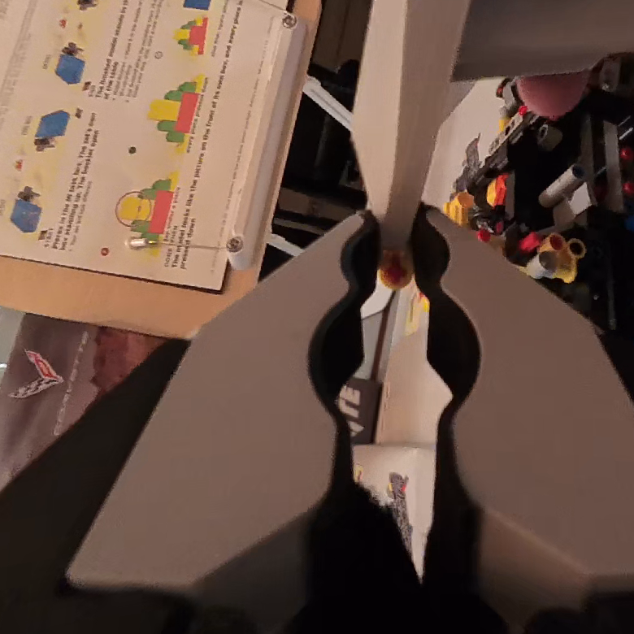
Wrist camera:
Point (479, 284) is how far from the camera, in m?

0.104 m.

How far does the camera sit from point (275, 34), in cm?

53.8 cm.

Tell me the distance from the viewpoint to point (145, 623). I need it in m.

0.065 m.

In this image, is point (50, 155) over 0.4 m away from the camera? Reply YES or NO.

YES.

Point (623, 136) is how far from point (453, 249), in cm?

16.8 cm.

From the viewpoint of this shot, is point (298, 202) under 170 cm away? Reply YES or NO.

NO.

